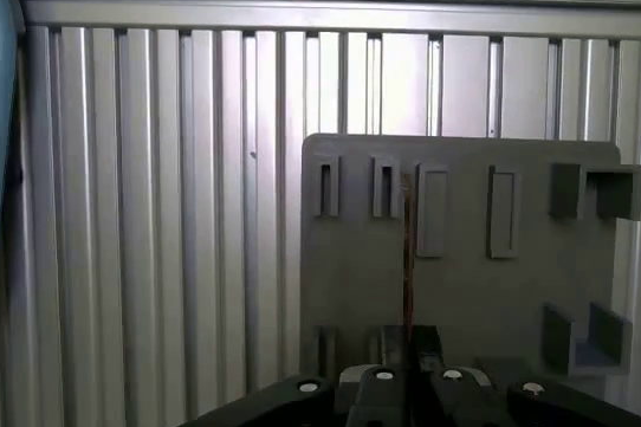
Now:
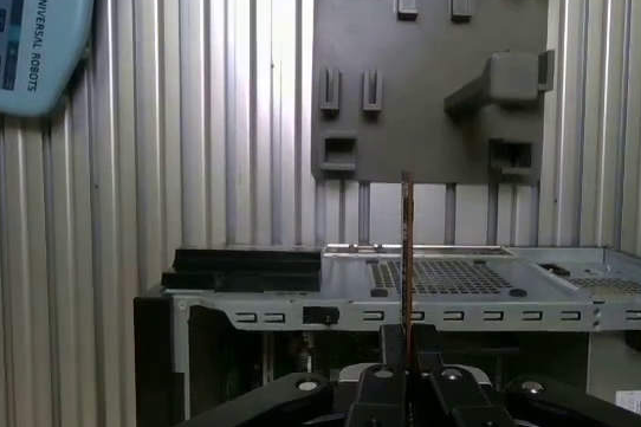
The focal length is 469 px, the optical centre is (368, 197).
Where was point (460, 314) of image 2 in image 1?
out of view
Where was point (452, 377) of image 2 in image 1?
on the gripper
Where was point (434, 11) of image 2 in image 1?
[464, 245]
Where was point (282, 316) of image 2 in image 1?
out of view
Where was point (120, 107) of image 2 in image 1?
[44, 373]
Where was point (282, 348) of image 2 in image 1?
out of view
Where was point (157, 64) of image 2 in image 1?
[93, 317]
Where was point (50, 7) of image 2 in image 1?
out of view
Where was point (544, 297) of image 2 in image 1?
out of view
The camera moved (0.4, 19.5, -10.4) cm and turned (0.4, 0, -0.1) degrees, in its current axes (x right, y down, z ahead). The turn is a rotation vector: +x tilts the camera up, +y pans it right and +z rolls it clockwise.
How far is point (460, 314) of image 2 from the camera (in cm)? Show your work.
Same point in image 1: out of view, so can't triangulate
Estimated depth ≈ 25.7 cm
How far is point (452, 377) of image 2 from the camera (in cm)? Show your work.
Same point in image 1: it moves with the camera, so can't triangulate
Estimated depth ≈ 12.0 cm
